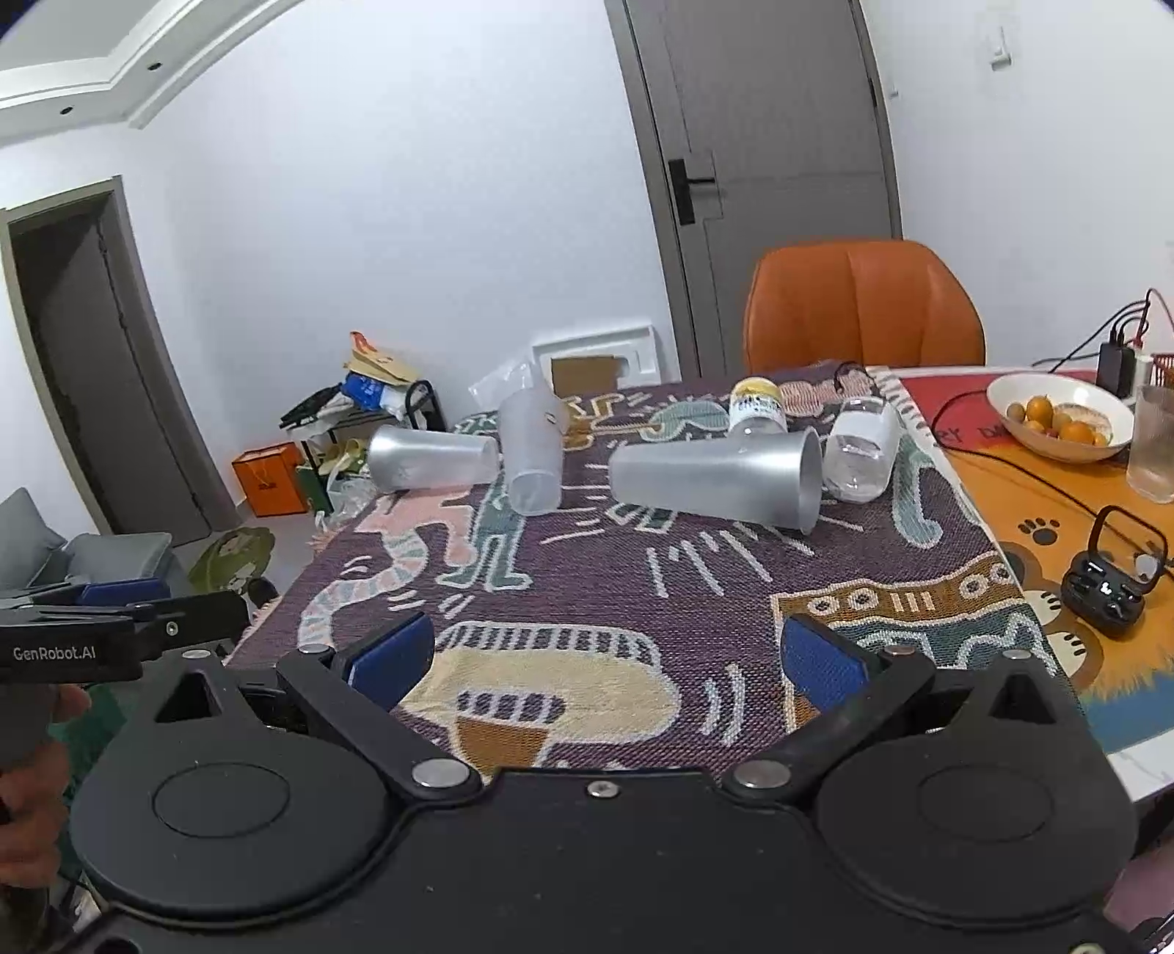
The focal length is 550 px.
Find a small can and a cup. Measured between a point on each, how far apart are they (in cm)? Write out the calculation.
Small can: pixel (756, 398), depth ≈ 53.5 cm
Cup: pixel (405, 459), depth ≈ 62.6 cm
Difference in the image plane ≈ 39.4 cm
Depth difference = 62.6 - 53.5 = 9.1 cm
Straight-line distance = √(difference in the image plane² + depth difference²) = √(39.4² + 9.1²) = 40.4 cm
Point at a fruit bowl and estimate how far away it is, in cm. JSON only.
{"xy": [1012, 389], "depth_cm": 52.4}
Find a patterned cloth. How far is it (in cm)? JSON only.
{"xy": [609, 634], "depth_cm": 38.4}
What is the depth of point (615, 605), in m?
0.410
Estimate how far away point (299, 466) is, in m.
2.278
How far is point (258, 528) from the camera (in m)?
2.394
